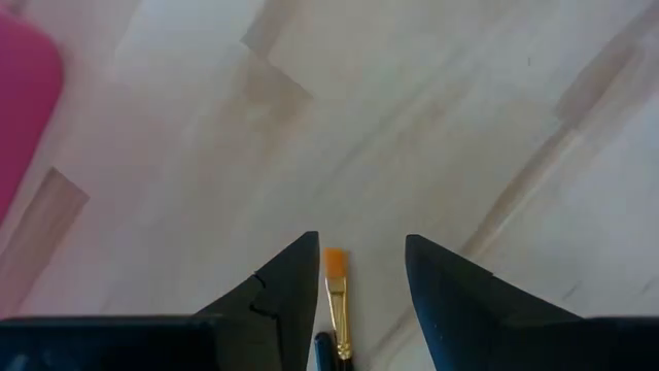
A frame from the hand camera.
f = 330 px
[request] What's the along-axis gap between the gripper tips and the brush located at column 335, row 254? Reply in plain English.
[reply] Along the tool axis, the brush located at column 335, row 254 sits beyond the tool tip by 21 mm.
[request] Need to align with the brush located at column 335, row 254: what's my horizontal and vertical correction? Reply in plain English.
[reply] The end effector points straight at the brush located at column 335, row 254 after shifting 9 mm to the left and 16 mm down.
